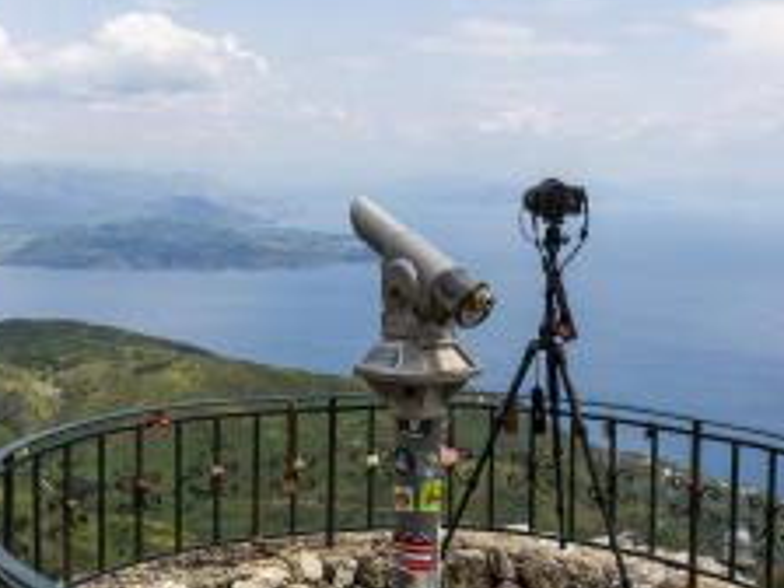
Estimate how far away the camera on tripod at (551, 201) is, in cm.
431.2
